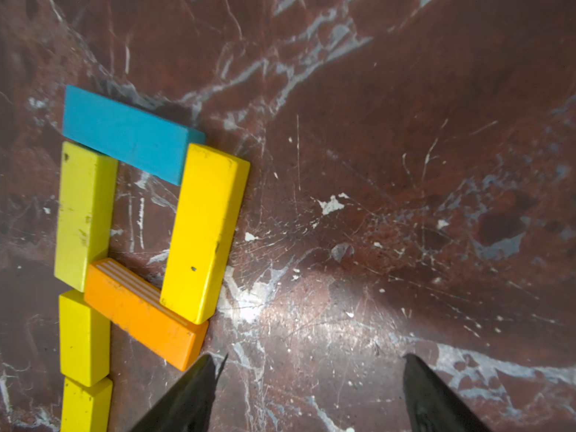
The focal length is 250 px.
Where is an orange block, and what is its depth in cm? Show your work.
Location: (119, 294)
Edge pixels: (129, 333), (157, 290)
Span in the image = √((157 - 129)² + (333 - 290)²) = 51 px
True span ≈ 3.1 cm
Depth = focal length · true span / span in the image = 250 · 3.1 / 51 = 15.2 cm
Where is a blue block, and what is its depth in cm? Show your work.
Location: (149, 142)
Edge pixels: (117, 159), (137, 109)
Span in the image = √((137 - 117)² + (159 - 109)²) = 54 px
True span ≈ 3.0 cm
Depth = focal length · true span / span in the image = 250 · 3.0 / 54 = 13.9 cm
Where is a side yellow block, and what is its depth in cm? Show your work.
Location: (84, 327)
Edge pixels: (84, 301), (86, 385)
Span in the image = √((86 - 84)² + (385 - 301)²) = 84 px
True span ≈ 6.2 cm
Depth = focal length · true span / span in the image = 250 · 6.2 / 84 = 18.5 cm
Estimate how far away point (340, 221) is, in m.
0.127
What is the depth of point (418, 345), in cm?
12.5
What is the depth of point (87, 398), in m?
0.183
